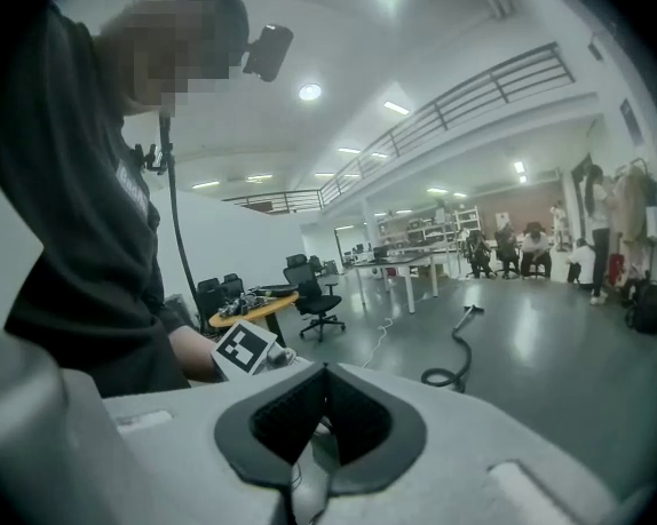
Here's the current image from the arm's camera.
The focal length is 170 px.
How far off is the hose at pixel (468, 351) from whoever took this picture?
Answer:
1.10 metres from the camera.
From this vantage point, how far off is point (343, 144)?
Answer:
That's 5.98 metres.
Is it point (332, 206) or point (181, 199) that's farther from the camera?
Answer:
It's point (332, 206).
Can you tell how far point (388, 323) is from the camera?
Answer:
Somewhere near 2.09 metres.
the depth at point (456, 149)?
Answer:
Estimated at 2.32 metres.
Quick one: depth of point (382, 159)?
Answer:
Somewhere near 4.42 metres.
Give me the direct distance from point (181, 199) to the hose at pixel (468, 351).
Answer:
My estimate is 5.31 metres.
